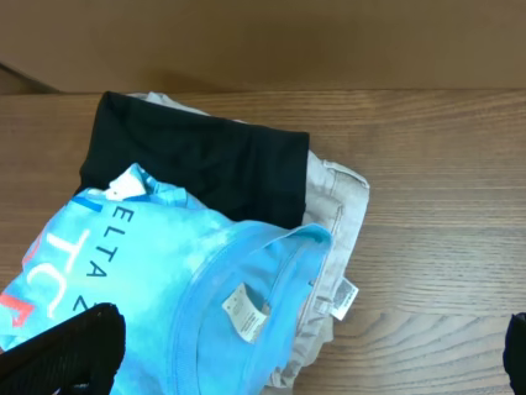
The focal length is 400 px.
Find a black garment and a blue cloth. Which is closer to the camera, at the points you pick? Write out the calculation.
Black garment: pixel (237, 163), depth ≈ 37.0 cm
Blue cloth: pixel (145, 252), depth ≈ 28.9 cm
Compare the depths: 28.9 < 37.0
Closer to the camera: blue cloth
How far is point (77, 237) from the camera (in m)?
0.289
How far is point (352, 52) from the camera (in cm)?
40.1
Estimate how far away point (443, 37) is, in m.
0.367
